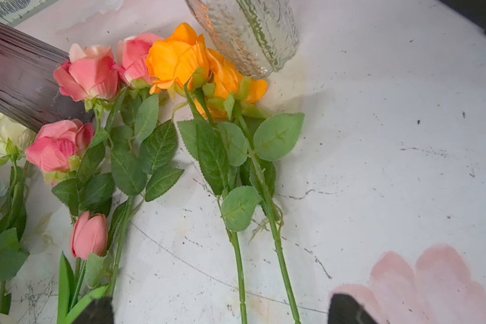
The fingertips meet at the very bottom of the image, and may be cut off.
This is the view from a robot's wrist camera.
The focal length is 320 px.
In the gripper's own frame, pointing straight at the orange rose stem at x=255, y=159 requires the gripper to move down.
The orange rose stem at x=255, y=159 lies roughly 17.5 cm from the fingertips.
